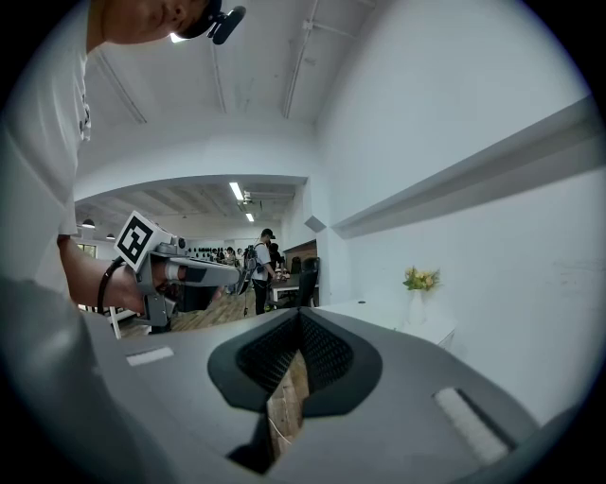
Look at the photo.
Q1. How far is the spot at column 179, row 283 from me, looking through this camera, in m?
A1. About 0.160 m.

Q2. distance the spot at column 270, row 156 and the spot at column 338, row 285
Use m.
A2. About 1.773 m.

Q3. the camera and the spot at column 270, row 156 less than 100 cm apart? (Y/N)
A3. N.

